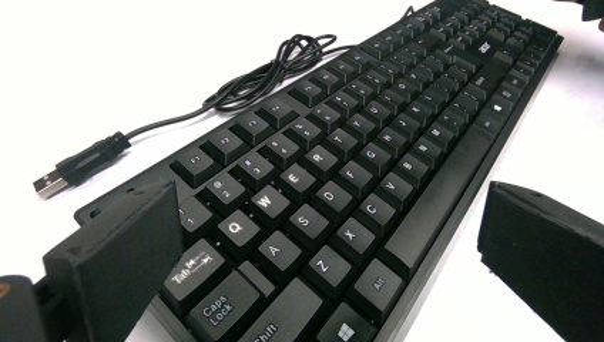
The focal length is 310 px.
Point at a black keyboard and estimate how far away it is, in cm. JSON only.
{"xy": [328, 185], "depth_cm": 15.1}
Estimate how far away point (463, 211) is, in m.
0.16
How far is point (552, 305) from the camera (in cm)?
6.2
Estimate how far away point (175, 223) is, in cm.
8.3
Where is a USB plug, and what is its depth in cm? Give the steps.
Pixel: (83, 164)
Endpoints: (76, 154), (88, 176)
Apparent span = √((88 - 76)² + (176 - 154)²) = 25 px
Real span ≈ 1.2 cm
Depth = focal length · real span / apparent span = 310 · 1.2 / 25 = 14.9 cm
